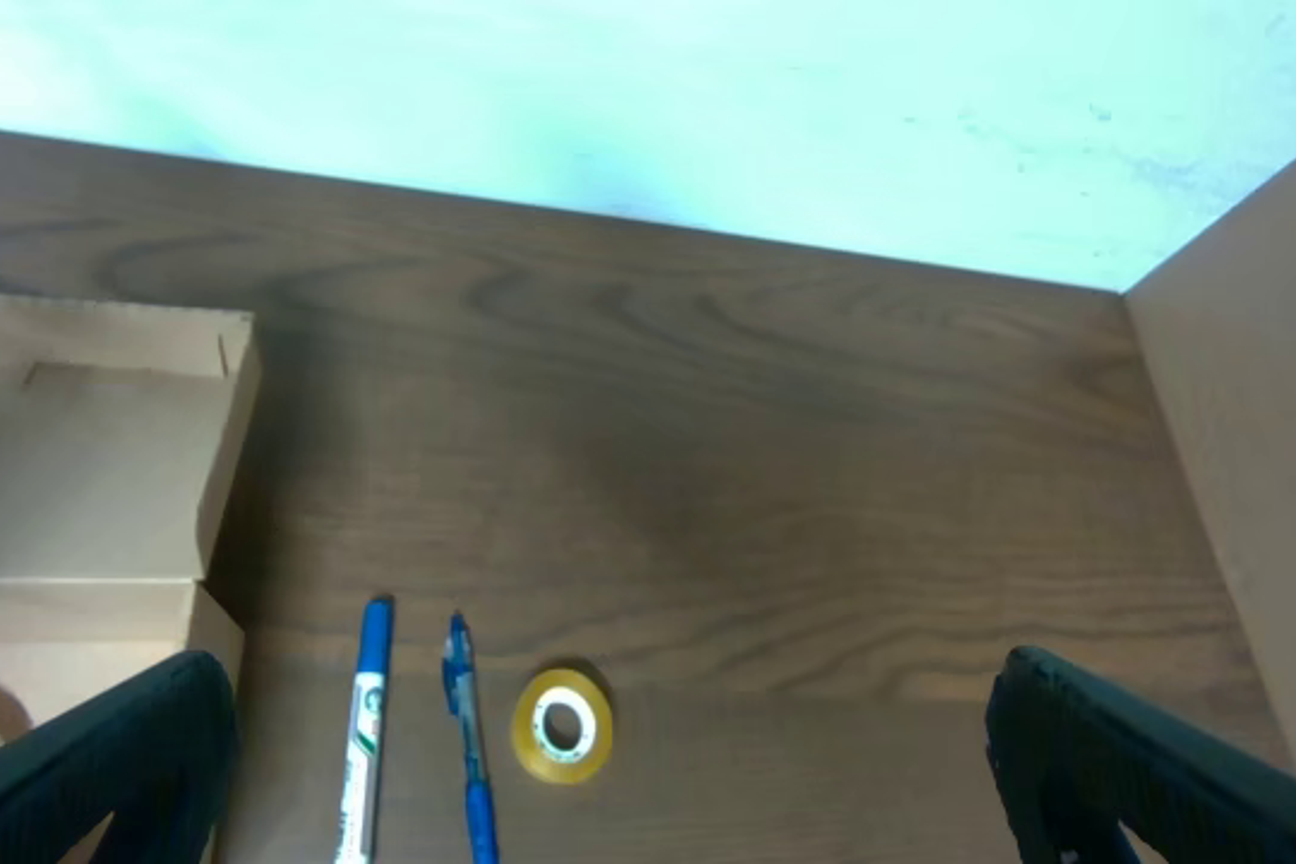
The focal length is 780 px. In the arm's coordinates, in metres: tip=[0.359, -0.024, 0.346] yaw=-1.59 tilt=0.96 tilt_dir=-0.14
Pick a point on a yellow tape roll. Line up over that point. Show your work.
Yellow tape roll: pixel (555, 759)
Where the gripper would land: (483, 834)
Offset right in the picture: about 0.033 m
Offset up in the picture: about 0.035 m
Picture right, in the arm's axes = (cos(yaw), sin(yaw)) = (cos(-1.59), sin(-1.59)) = (-0.019, -1.000)
Picture up, in the arm's axes = (-sin(yaw), cos(yaw)) = (1.000, -0.019)
Move = offset right * picture right + offset up * picture up = 0.033 * (-0.019, -1.000) + 0.035 * (1.000, -0.019) = (0.034, -0.034) m
Goal = tip + move = (0.359, -0.024) + (0.034, -0.034) = (0.393, -0.058) m
Length of the move = sqrt(0.034^2 + (-0.034)^2) = 0.048 m
Lined up before the move (within 0.02 m)? 0.048 >= 0.02, so no
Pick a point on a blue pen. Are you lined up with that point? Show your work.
Blue pen: pixel (459, 675)
Where the gripper would land: (483, 834)
Offset right in the picture: about -0.019 m
Offset up in the picture: about 0.078 m
Picture right, in the arm's axes = (cos(yaw), sin(yaw)) = (cos(-1.59), sin(-1.59)) = (-0.019, -1.000)
Picture up, in the arm's axes = (-sin(yaw), cos(yaw)) = (1.000, -0.019)
Move = offset right * picture right + offset up * picture up = -0.019 * (-0.019, -1.000) + 0.078 * (1.000, -0.019) = (0.078, 0.018) m
Goal = tip + move = (0.359, -0.024) + (0.078, 0.018) = (0.437, -0.006) m
Length of the move = sqrt(0.078^2 + 0.018^2) = 0.080 m
Lined up (within 0.02 m)? 0.080 >= 0.02, so no
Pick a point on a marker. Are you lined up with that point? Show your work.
Marker: pixel (363, 735)
Where the gripper would land: (483, 834)
Offset right in the picture: about -0.065 m
Offset up in the picture: about 0.043 m
Picture right, in the arm's axes = (cos(yaw), sin(yaw)) = (cos(-1.59), sin(-1.59)) = (-0.019, -1.000)
Picture up, in the arm's axes = (-sin(yaw), cos(yaw)) = (1.000, -0.019)
Move = offset right * picture right + offset up * picture up = -0.065 * (-0.019, -1.000) + 0.043 * (1.000, -0.019) = (0.044, 0.064) m
Goal = tip + move = (0.359, -0.024) + (0.044, 0.064) = (0.403, 0.040) m
Length of the move = sqrt(0.044^2 + 0.064^2) = 0.078 m
Lined up (within 0.02 m)? 0.078 >= 0.02, so no
